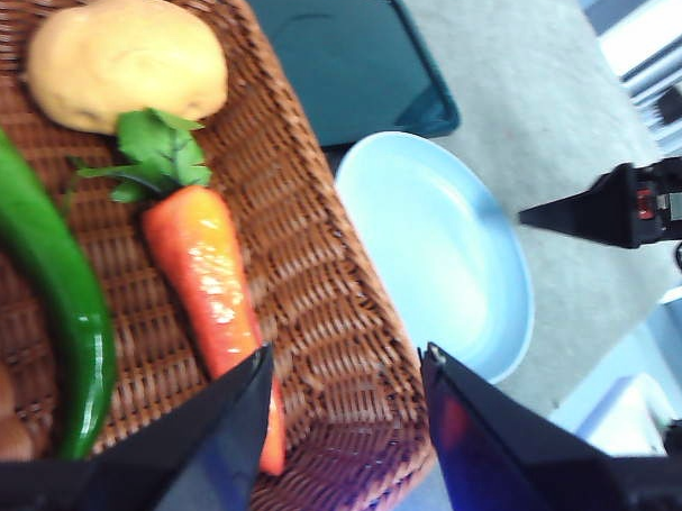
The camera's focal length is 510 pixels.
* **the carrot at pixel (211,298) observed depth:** 238 mm.
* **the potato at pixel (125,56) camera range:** 231 mm.
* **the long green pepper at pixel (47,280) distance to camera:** 205 mm.
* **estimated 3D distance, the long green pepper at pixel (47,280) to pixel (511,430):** 193 mm.
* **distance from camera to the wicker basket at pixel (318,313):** 278 mm.
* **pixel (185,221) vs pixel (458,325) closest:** Pixel (185,221).
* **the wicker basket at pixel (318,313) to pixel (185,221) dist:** 86 mm.
